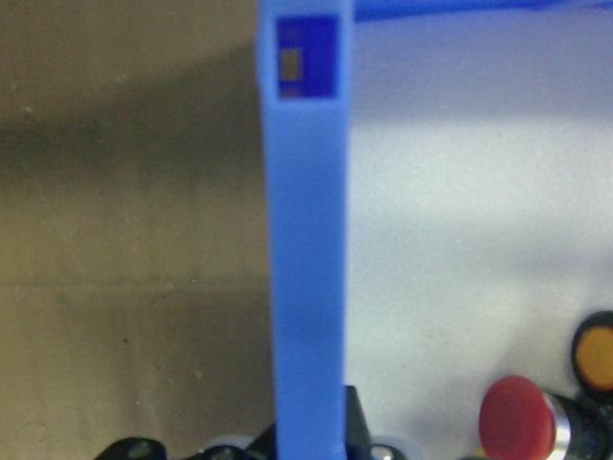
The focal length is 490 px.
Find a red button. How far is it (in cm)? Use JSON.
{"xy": [517, 417], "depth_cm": 20.6}
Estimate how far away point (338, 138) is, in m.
0.072
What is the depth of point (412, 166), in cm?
20.1
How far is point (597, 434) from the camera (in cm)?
20.2
